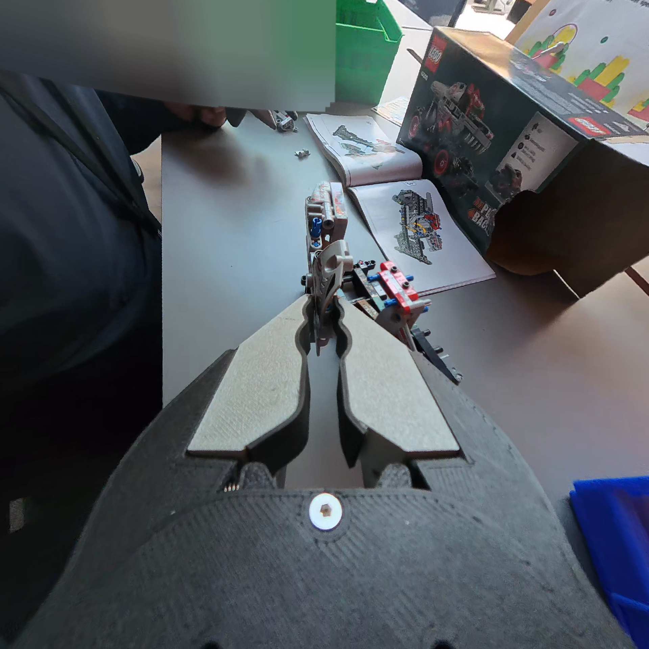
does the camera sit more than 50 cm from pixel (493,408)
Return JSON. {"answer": false}
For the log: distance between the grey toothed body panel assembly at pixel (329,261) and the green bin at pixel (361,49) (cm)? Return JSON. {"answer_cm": 52.7}
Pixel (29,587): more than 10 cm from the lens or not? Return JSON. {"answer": true}
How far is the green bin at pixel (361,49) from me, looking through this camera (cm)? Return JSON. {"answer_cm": 44.7}
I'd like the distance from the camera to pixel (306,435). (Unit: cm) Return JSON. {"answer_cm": 8.1}
